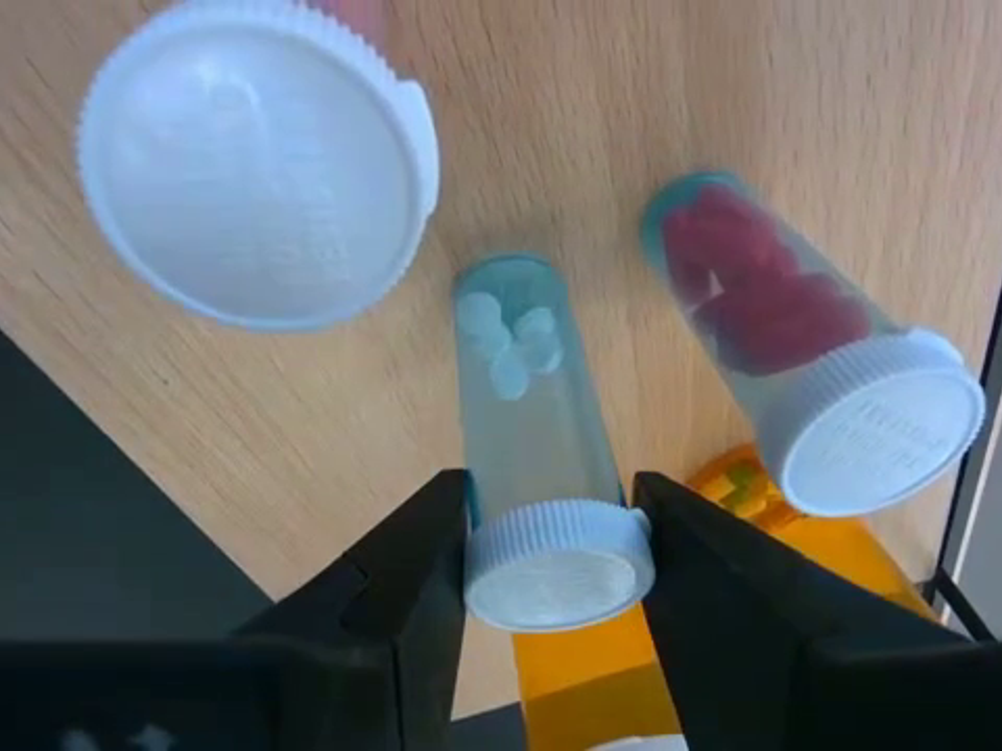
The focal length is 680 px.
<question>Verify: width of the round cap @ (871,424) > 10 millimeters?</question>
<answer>Yes.</answer>
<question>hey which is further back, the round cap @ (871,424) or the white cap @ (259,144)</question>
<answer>The round cap.</answer>
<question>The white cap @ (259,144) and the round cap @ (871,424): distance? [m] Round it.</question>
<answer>0.07 meters.</answer>
